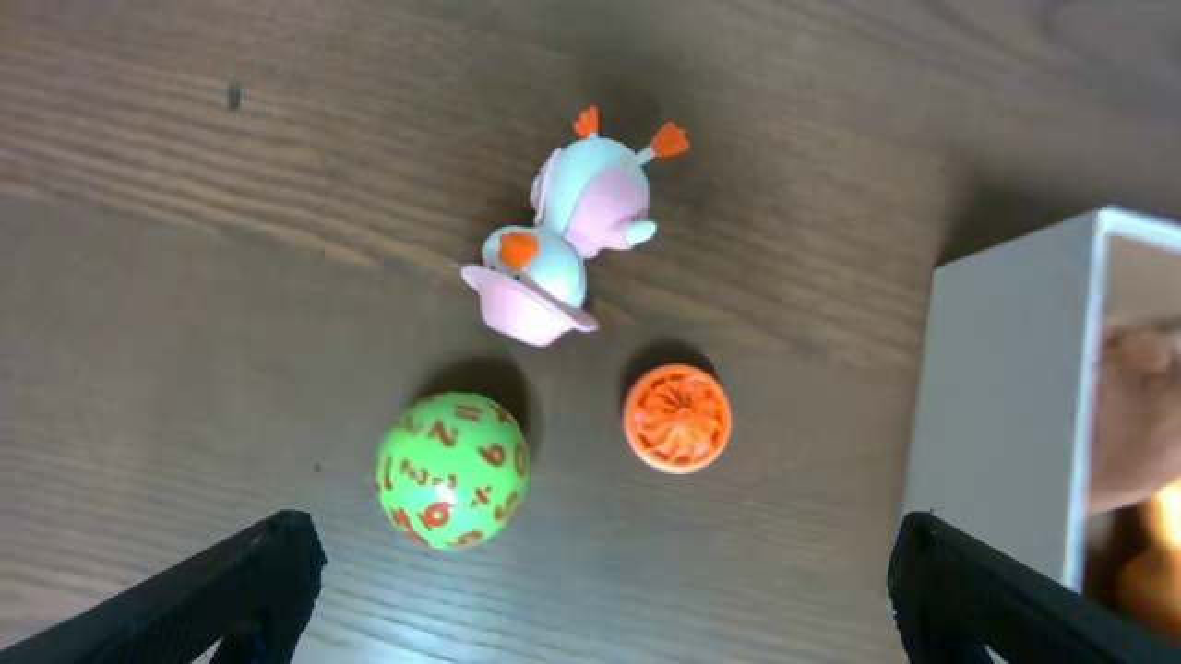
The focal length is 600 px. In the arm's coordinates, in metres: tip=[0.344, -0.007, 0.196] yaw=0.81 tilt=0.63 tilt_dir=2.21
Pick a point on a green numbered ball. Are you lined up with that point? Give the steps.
Green numbered ball: pixel (453, 454)
Going straight down, the gripper lands at: (540, 465)
Gap right in the image ≈ -0.037 m
Gap up in the image ≈ 0.008 m
Image right, in the arm's axes = (cos(yaw), sin(yaw)) = (cos(0.81), sin(0.81)) = (0.689, 0.724)
Image up, in the arm's axes = (-sin(yaw), cos(yaw)) = (-0.724, 0.689)
Move = gap right * image right + gap up * image up = -0.037 * (0.689, 0.724) + 0.008 * (-0.724, 0.689) = (-0.031, -0.021) m
New position = tip + move = (0.344, -0.007) + (-0.031, -0.021) = (0.313, -0.028) m
Length of the move = sqrt((-0.031)^2 + (-0.021)^2) = 0.037 m
Lined up (within 0.02 m)? 0.037 >= 0.02, so no
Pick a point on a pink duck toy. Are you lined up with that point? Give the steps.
Pink duck toy: pixel (587, 196)
Going straight down, the gripper lands at: (540, 465)
Gap right in the image ≈ 0.016 m
Gap up in the image ≈ 0.123 m
Image right, in the arm's axes = (cos(yaw), sin(yaw)) = (cos(0.81), sin(0.81)) = (0.689, 0.724)
Image up, in the arm's axes = (-sin(yaw), cos(yaw)) = (-0.724, 0.689)
Move = gap right * image right + gap up * image up = 0.016 * (0.689, 0.724) + 0.123 * (-0.724, 0.689) = (-0.078, 0.096) m
New position = tip + move = (0.344, -0.007) + (-0.078, 0.096) = (0.266, 0.089) m
Length of the move = sqrt((-0.078)^2 + 0.096^2) = 0.124 m
Lined up (within 0.02 m)? 0.124 >= 0.02, so no
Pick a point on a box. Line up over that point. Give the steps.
Box: pixel (1026, 297)
Going straight down, the gripper lands at: (540, 465)
Gap right in the image ≈ 0.211 m
Gap up in the image ≈ 0.078 m
Image right, in the arm's axes = (cos(yaw), sin(yaw)) = (cos(0.81), sin(0.81)) = (0.689, 0.724)
Image up, in the arm's axes = (-sin(yaw), cos(yaw)) = (-0.724, 0.689)
Move = gap right * image right + gap up * image up = 0.211 * (0.689, 0.724) + 0.078 * (-0.724, 0.689) = (0.089, 0.207) m
New position = tip + move = (0.344, -0.007) + (0.089, 0.207) = (0.433, 0.200) m
Length of the move = sqrt(0.089^2 + 0.207^2) = 0.225 m
Already lined up (within 0.02 m)? 0.225 >= 0.02, so no
